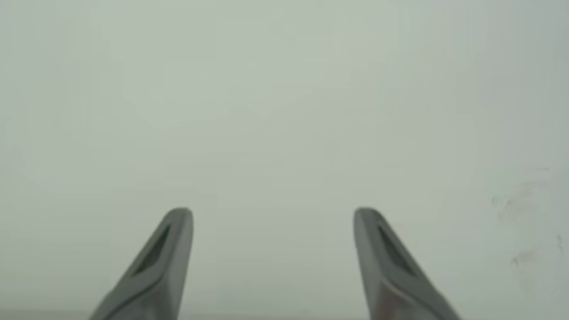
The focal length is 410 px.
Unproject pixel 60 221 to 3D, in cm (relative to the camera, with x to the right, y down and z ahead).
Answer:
(-38.7, 10.5, 67.0)

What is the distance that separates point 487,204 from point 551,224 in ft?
0.349

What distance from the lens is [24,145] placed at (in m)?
0.656

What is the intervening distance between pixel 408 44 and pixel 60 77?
1.773 ft

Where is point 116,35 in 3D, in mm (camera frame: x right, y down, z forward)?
(-261, -192, 629)

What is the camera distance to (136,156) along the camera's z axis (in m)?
0.651

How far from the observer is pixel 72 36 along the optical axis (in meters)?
0.632

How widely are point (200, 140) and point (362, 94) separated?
25.9cm

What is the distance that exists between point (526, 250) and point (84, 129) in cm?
73.9

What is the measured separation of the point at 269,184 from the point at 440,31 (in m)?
0.339

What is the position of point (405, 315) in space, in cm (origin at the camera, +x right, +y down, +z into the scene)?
(2.3, 2.9, 7.5)

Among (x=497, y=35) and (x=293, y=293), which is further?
(x=293, y=293)

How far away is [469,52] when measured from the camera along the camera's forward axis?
0.614 meters

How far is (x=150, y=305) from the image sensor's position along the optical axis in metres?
0.078

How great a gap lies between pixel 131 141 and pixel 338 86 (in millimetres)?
339

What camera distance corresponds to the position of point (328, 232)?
65.5 centimetres

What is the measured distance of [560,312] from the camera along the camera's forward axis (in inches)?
25.81

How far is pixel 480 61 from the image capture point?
24.20 inches

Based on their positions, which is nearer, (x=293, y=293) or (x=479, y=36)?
(x=479, y=36)

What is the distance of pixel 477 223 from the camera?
64.3cm
